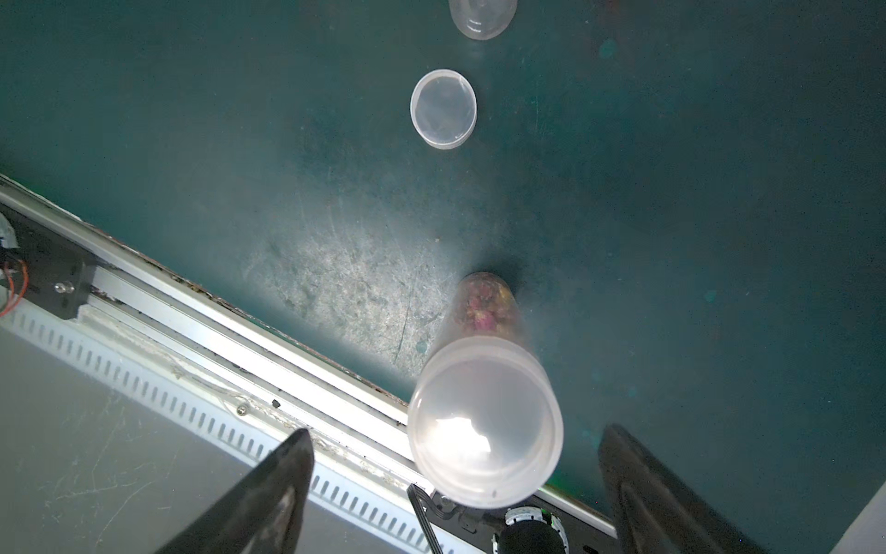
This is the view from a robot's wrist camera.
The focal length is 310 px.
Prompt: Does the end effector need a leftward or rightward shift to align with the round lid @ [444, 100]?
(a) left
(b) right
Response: (a)

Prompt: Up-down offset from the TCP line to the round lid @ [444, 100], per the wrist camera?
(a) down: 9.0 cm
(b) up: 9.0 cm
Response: (b)

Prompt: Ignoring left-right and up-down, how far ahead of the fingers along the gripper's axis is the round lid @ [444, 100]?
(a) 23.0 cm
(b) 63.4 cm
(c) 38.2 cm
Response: (a)

